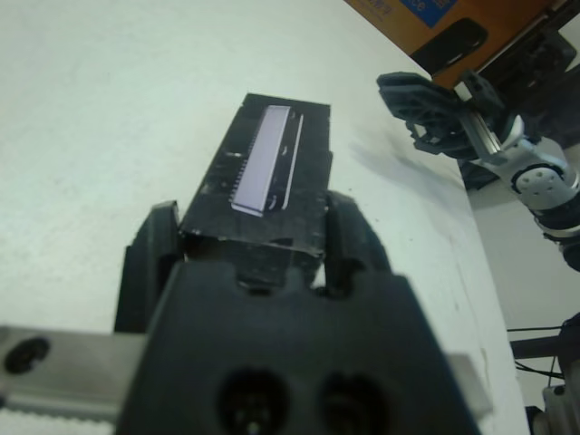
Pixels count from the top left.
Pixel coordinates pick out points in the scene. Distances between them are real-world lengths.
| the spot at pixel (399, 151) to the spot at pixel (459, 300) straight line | 0.19 m. |
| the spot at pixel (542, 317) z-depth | 0.79 m. |
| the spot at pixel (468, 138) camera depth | 0.23 m. |
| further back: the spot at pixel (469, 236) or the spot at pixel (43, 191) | The spot at pixel (469, 236). |
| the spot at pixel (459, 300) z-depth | 0.22 m. |
